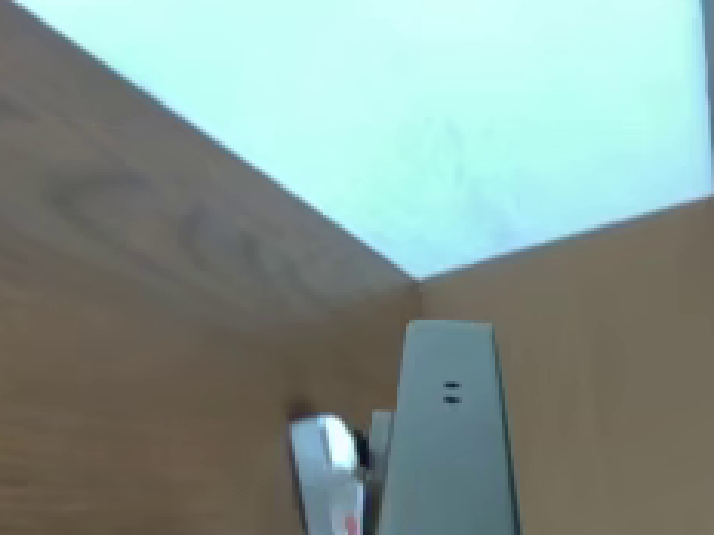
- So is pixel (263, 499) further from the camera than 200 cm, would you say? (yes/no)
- No.
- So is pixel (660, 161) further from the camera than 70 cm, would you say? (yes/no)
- Yes.
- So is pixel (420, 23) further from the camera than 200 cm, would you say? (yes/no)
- No.
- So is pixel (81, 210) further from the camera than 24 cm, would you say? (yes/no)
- Yes.
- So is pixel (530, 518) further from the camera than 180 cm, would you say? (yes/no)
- No.
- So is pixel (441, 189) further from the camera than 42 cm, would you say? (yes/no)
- Yes.
